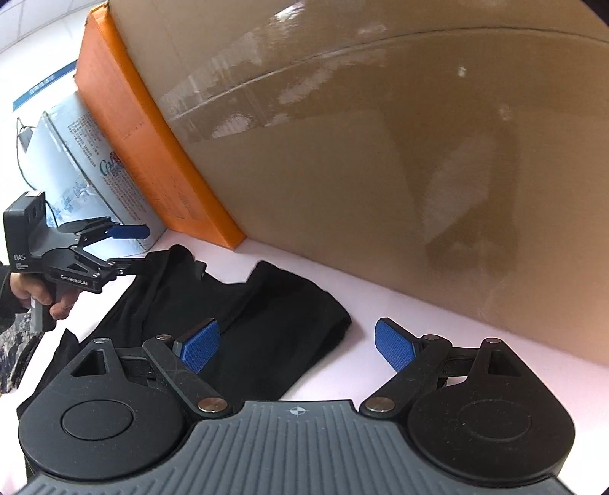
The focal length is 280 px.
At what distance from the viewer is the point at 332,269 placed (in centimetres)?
21.0

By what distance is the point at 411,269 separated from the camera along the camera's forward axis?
0.142 meters

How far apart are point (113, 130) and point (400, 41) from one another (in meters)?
0.338

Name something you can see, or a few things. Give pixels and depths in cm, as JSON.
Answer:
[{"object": "pale blue box", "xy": [88, 160], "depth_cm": 29.9}, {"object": "pale counter", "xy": [380, 300], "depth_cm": 17.3}, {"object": "brown cardboard box", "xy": [400, 133], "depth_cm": 8.8}, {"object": "black shirt", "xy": [243, 304], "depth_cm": 20.8}]

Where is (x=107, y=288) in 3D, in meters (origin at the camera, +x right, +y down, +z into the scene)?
(-0.298, 0.054, 0.376)

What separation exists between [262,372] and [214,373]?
0.040m

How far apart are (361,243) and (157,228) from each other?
1.159 ft

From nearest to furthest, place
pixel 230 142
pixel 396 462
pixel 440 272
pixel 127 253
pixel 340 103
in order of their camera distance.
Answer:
pixel 396 462 < pixel 340 103 < pixel 440 272 < pixel 230 142 < pixel 127 253

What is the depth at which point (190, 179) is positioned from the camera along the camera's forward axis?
23.0 centimetres

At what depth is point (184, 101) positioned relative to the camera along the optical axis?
0.155 metres

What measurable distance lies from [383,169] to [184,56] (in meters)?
0.123

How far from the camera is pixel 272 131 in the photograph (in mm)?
129

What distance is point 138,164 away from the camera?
0.961 feet

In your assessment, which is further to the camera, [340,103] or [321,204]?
[321,204]

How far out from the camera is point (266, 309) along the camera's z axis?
199 millimetres

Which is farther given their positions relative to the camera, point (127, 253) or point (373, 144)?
point (127, 253)

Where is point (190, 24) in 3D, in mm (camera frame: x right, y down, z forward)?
(-52, -111, 98)

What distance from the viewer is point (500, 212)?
80mm
